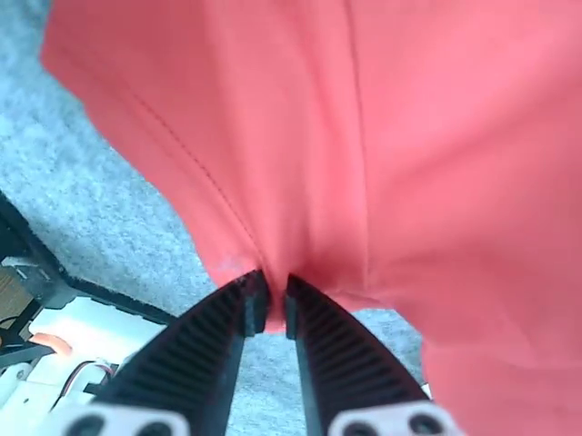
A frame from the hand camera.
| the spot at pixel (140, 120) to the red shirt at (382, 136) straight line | 3 inches. |
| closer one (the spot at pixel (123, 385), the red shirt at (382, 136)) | The spot at pixel (123, 385). |
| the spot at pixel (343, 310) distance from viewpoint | 4 inches. |
